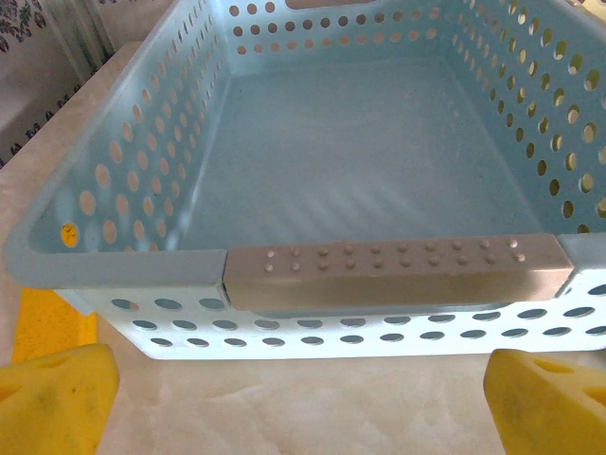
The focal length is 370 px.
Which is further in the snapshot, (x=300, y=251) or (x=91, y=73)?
(x=91, y=73)

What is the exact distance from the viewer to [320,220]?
0.207 m

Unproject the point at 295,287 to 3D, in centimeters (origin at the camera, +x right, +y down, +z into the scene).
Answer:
(0.0, 1.4, 9.0)

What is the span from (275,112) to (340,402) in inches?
8.45

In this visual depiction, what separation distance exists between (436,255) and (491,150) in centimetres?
18.1

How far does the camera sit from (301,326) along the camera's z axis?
0.407ft

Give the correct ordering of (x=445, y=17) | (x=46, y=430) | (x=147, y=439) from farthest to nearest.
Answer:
1. (x=445, y=17)
2. (x=147, y=439)
3. (x=46, y=430)

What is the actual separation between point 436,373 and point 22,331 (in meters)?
0.179

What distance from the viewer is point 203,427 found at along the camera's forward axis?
144 millimetres

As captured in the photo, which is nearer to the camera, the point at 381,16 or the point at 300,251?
the point at 300,251

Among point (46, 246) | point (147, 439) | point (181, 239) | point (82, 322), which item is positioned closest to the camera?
point (46, 246)

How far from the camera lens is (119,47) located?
0.443 m

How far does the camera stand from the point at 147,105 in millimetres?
181

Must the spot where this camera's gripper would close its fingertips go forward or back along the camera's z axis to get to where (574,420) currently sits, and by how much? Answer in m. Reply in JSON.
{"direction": "back", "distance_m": 0.028}

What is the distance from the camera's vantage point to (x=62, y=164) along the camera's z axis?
0.412 ft

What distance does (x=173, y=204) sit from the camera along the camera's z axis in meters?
0.199

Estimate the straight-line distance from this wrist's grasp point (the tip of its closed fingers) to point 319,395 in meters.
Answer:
0.064

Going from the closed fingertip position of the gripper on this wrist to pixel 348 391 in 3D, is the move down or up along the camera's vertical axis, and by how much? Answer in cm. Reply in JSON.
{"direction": "down", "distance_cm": 3.0}

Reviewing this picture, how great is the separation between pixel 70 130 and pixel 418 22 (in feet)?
0.979

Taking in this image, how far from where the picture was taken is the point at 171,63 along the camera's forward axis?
0.698 ft

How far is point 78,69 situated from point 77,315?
374 mm

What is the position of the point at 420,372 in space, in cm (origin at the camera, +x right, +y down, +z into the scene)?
(5.1, 5.7, 15.1)

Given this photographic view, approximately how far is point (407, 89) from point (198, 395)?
0.846 feet

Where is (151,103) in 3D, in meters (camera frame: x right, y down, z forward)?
(-0.072, -0.063, 0.184)

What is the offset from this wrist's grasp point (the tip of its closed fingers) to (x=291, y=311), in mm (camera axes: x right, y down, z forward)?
(-2, -10, 17)

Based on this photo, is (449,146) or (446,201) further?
(449,146)

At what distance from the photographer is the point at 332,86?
0.304 m
